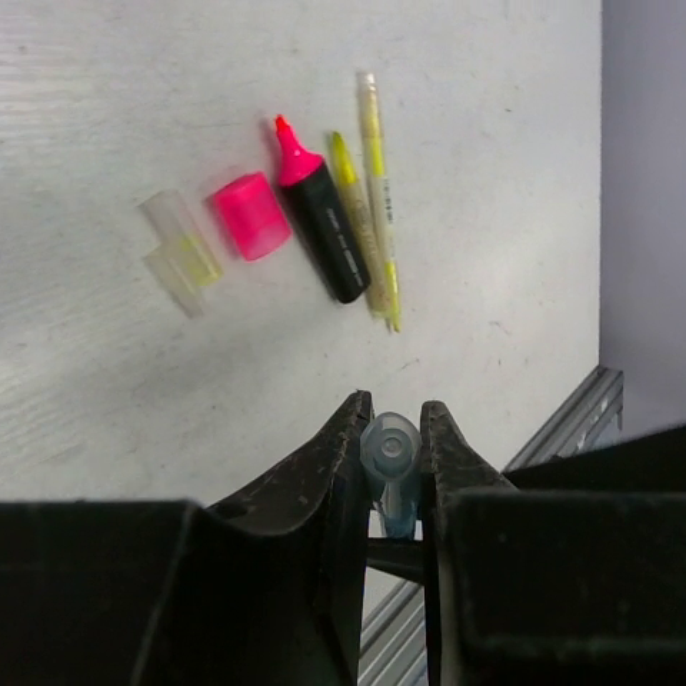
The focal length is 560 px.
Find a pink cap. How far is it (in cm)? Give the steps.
Pixel: (250, 213)
Opposite edges: (234, 181), (270, 252)
Span in pixels = sqrt((270 - 234)^2 + (252 - 181)^2) = 80 px
True span: about 3.3 cm
Distance from the camera = focal length * true span / span in pixels = 560 * 3.3 / 80 = 23.1 cm
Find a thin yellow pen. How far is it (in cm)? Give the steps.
Pixel: (370, 125)
Opposite edges: (364, 73), (395, 331)
Span in pixels = sqrt((395 - 364)^2 + (331 - 73)^2) = 260 px
True span: about 14.5 cm
Distance from the camera = focal length * true span / span in pixels = 560 * 14.5 / 260 = 31.2 cm
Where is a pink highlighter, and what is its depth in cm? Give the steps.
Pixel: (305, 179)
Opposite edges: (277, 117), (355, 299)
Span in pixels = sqrt((355 - 277)^2 + (299 - 117)^2) = 198 px
True span: about 9.8 cm
Distance from the camera = focal length * true span / span in pixels = 560 * 9.8 / 198 = 27.7 cm
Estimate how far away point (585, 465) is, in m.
0.16
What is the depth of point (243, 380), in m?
0.27
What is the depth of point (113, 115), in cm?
20.1
